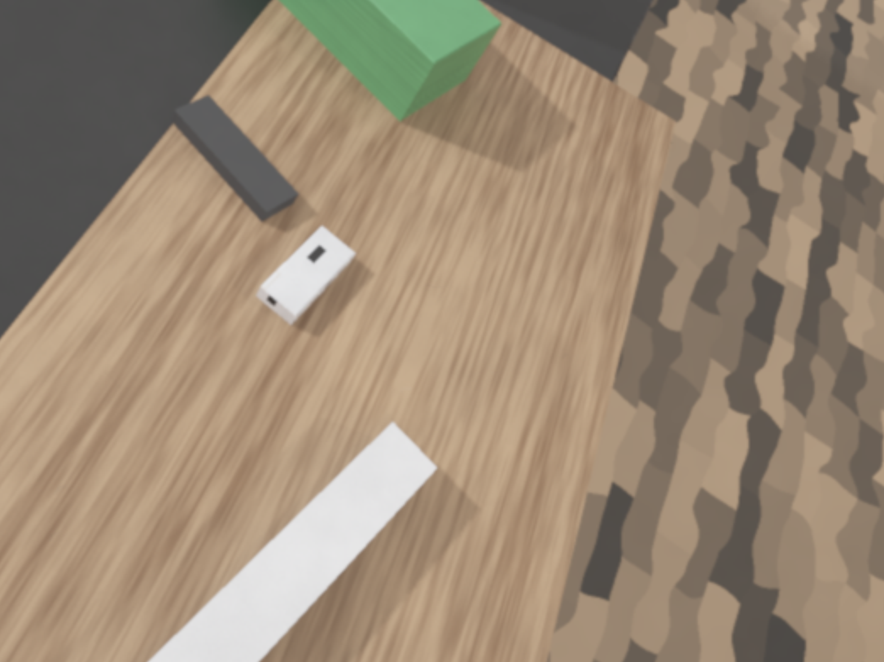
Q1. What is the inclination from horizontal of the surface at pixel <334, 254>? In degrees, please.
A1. 0

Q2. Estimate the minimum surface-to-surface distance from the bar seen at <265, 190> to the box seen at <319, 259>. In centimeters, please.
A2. 2

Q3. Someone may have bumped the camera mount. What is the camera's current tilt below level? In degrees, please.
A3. 52

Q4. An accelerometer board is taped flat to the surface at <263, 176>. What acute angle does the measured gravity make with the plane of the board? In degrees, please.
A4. 90

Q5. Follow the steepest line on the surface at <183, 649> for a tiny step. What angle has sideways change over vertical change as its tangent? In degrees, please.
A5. 90

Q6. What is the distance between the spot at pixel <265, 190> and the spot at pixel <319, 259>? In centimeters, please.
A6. 5

